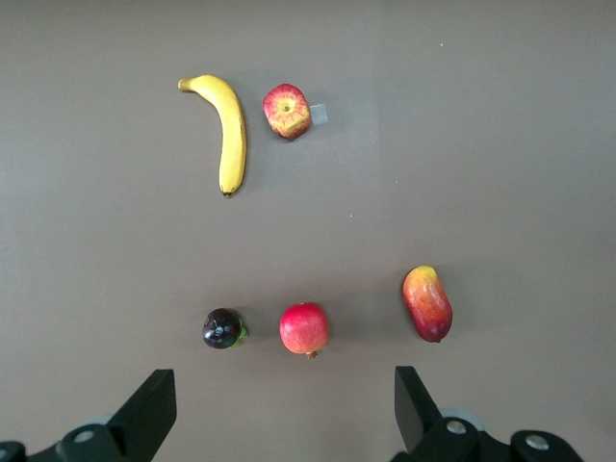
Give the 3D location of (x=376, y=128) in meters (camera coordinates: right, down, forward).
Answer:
(0.103, -0.167, 0.584)

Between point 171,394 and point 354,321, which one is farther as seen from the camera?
point 354,321

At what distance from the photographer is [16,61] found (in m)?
0.582

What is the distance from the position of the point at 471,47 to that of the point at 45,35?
2.162 ft

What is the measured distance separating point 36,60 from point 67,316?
41.6 centimetres

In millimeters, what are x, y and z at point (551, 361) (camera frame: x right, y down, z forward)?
(407, 213, 624)

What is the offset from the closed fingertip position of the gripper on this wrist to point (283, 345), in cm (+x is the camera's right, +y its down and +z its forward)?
(-3.6, 12.3, 46.5)

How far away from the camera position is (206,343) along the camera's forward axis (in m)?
0.578

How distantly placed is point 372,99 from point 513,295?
393 mm

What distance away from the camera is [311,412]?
25.31 inches

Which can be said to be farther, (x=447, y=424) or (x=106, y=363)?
(x=106, y=363)

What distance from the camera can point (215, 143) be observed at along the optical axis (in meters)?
0.592

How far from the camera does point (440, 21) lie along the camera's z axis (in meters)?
0.564

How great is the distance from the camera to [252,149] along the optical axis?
0.592m

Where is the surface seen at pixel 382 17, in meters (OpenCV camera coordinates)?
(0.109, -0.332, 0.565)

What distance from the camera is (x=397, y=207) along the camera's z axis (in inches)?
23.54

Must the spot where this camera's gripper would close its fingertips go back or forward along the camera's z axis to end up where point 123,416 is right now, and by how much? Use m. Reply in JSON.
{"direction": "back", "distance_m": 0.051}

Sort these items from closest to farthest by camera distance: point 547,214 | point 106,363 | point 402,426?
1. point 402,426
2. point 547,214
3. point 106,363

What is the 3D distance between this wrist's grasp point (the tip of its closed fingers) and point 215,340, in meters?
0.440

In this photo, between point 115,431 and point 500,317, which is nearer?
point 115,431

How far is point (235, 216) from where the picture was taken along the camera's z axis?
0.605 m

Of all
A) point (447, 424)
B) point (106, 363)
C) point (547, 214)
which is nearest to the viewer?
point (447, 424)

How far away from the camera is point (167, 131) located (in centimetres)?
59.1

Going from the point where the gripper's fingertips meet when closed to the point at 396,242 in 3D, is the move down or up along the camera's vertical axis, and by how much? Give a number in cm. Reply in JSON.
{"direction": "up", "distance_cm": 5.1}

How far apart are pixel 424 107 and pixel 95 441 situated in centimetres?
59.2

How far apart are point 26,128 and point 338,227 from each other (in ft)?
1.725

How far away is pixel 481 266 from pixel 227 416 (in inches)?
19.76
